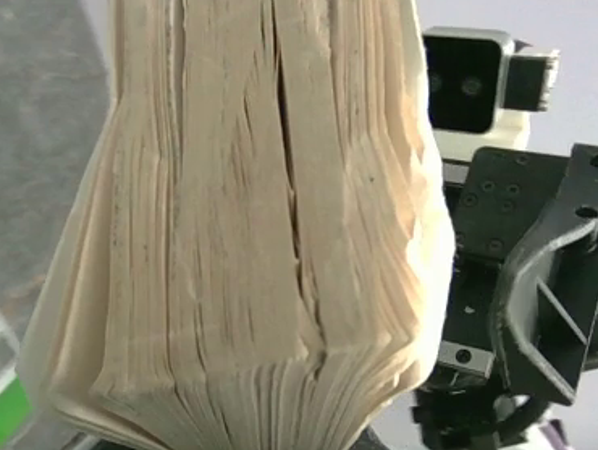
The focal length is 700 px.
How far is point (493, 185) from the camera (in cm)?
28.9
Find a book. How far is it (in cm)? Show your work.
Pixel: (233, 331)
Opposite edges: (77, 192), (449, 270)
Span in the image = sqrt((449 - 77)^2 + (270 - 192)^2) = 380 px
Actual span: about 5.4 cm
Distance = focal length * actual span / span in the image = 700 * 5.4 / 380 = 9.9 cm
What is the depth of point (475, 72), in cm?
30.7
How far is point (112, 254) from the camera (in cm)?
9.6
